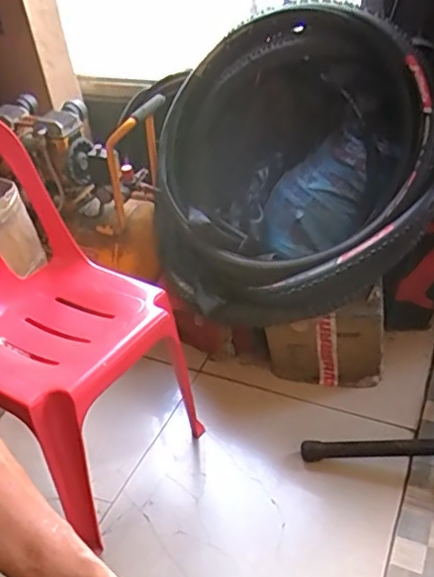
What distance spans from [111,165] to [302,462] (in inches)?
34.19

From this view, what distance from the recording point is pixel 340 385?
1544 mm

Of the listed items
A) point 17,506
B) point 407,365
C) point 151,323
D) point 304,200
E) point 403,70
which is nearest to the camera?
point 17,506

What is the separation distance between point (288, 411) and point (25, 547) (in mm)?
1100

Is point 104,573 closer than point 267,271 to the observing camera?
Yes

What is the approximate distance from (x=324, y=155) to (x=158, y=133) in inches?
18.08

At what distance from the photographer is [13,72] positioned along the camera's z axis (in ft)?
5.703

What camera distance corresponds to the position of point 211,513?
50.77 inches

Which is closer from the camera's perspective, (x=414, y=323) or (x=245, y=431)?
(x=245, y=431)

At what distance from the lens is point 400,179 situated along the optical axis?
130.5 centimetres

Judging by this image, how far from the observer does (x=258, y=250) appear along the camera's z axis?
57.54 inches

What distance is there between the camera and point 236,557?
120.3 cm

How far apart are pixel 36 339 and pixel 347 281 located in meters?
0.657

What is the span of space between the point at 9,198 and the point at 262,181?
670mm

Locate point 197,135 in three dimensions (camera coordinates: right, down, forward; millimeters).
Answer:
(-48, -375, 1492)

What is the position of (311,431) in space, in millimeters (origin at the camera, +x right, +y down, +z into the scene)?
(227, 342, 1407)

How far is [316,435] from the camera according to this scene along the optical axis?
1.388m

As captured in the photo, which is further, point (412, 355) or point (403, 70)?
point (412, 355)

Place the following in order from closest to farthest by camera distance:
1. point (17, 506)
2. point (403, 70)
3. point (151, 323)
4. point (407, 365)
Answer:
1. point (17, 506)
2. point (151, 323)
3. point (403, 70)
4. point (407, 365)

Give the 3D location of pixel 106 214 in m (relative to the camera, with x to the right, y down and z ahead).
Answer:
(-0.298, -0.198, 1.624)

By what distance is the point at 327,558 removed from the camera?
3.850ft

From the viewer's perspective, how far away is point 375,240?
1.250 meters

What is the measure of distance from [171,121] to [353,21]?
0.503 metres
